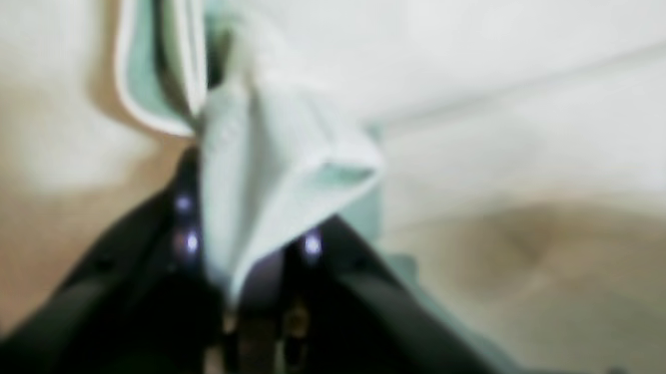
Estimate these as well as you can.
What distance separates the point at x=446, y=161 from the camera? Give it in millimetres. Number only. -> 145
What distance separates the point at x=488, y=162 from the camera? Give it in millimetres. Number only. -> 145
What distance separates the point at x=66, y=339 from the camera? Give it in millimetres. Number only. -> 63
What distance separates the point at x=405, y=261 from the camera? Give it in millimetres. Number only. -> 153
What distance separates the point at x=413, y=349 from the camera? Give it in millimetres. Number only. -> 71
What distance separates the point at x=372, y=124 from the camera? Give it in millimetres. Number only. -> 140
